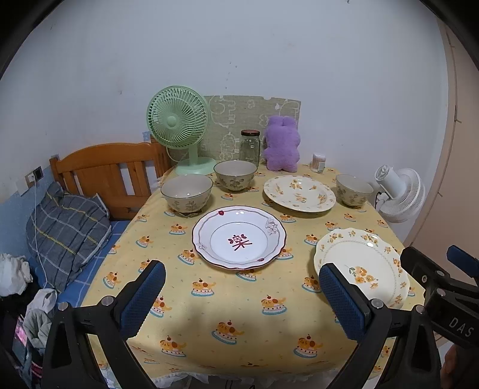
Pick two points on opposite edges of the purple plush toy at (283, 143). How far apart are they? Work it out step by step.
True size ~ 13.7 cm
Edge pixels: (263, 142), (299, 144)
Apparent size = sqrt((299 - 263)**2 + (144 - 142)**2) = 36 px
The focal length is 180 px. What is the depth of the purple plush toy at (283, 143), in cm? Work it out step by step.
Distance from the camera = focal length * true size / apparent size = 180 * 13.7 / 36 = 68.5 cm
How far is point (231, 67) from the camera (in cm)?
56.0
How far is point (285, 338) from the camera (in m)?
0.205
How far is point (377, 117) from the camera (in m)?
0.621
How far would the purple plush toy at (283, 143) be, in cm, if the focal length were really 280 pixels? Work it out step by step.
Distance from the camera = focal length * true size / apparent size = 280 * 13.7 / 36 = 106.6 cm
